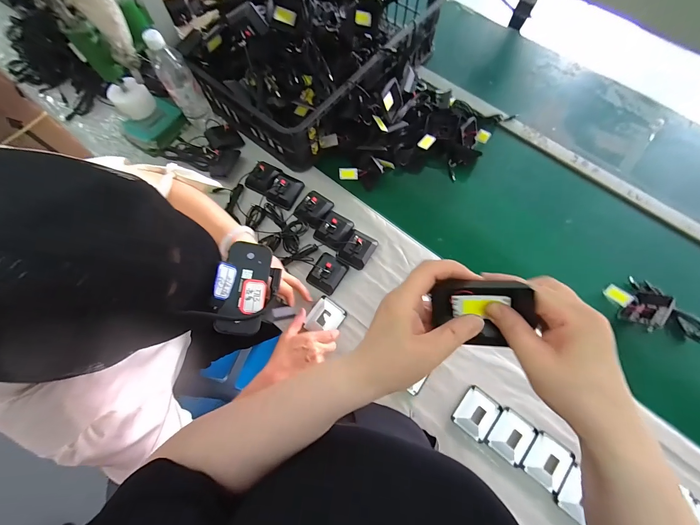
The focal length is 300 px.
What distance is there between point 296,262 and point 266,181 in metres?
0.213

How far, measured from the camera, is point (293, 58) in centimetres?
67.7

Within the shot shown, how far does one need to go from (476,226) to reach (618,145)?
1.318 feet

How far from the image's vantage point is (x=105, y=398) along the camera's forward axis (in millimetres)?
386

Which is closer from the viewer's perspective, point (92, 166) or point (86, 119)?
point (92, 166)

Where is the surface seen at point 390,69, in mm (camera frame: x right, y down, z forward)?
(107, -509, 792)

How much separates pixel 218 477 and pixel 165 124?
2.858 feet

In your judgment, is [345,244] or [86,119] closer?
[345,244]

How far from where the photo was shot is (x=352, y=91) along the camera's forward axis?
0.706 metres

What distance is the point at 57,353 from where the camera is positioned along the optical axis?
0.257 meters

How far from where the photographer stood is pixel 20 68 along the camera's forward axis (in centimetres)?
96.2

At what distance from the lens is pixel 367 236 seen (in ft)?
2.238

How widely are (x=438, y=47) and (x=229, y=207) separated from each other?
0.877 meters

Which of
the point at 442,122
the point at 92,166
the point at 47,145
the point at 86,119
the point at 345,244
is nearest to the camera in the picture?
the point at 92,166

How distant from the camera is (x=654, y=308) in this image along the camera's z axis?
613 mm

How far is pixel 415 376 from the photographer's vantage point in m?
0.235

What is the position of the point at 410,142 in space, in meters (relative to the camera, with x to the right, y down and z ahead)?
(0.152, -0.303, 0.755)

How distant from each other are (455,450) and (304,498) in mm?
438

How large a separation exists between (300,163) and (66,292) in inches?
21.66

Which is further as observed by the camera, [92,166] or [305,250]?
[305,250]

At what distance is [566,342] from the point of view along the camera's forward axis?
21.0 cm

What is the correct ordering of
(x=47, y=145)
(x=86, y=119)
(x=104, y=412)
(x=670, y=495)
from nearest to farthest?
1. (x=670, y=495)
2. (x=104, y=412)
3. (x=86, y=119)
4. (x=47, y=145)

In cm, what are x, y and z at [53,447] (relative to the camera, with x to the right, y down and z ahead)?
(-34.4, 21.4, 34.8)
